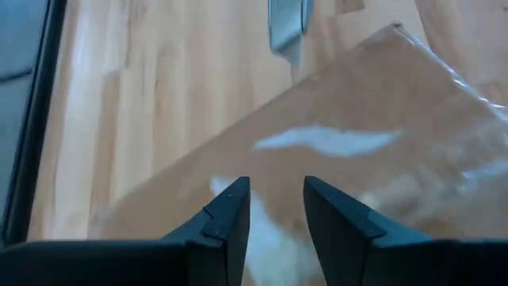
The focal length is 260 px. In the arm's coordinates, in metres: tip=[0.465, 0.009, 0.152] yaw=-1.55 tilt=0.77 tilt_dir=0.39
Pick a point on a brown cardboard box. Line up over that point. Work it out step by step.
Brown cardboard box: pixel (382, 126)
Spot straight below the gripper: (318, 217)
Gap right in the picture ≈ 0.066 m
Gap up in the picture ≈ 0.079 m
Picture right, in the arm's axes = (cos(yaw), sin(yaw)) = (cos(-1.55), sin(-1.55)) = (0.021, -1.000)
Picture up, in the arm's axes = (-sin(yaw), cos(yaw)) = (1.000, 0.021)
Move = gap right · picture right + gap up · picture up = 0.066 · (0.021, -1.000) + 0.079 · (1.000, 0.021) = (0.080, -0.064) m
Target = tip + move = (0.465, 0.009) + (0.080, -0.064) = (0.545, -0.055) m
Distance to move = √(0.080² + (-0.064)²) = 0.102 m
Lined up already (within 0.02 m)? 0.102 ≥ 0.02, so no
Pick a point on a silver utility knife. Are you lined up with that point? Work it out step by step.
Silver utility knife: pixel (288, 25)
Spot straight below the gripper: (318, 217)
Gap right in the picture ≈ -0.014 m
Gap up in the picture ≈ 0.214 m
Picture right, in the arm's axes = (cos(yaw), sin(yaw)) = (cos(-1.55), sin(-1.55)) = (0.021, -1.000)
Picture up, in the arm's axes = (-sin(yaw), cos(yaw)) = (1.000, 0.021)
Move = gap right · picture right + gap up · picture up = -0.014 · (0.021, -1.000) + 0.214 · (1.000, 0.021) = (0.214, 0.018) m
Target = tip + move = (0.465, 0.009) + (0.214, 0.018) = (0.679, 0.027) m
Distance to move = √(0.214² + 0.018²) = 0.215 m
Lined up (within 0.02 m)? 0.215 ≥ 0.02, so no
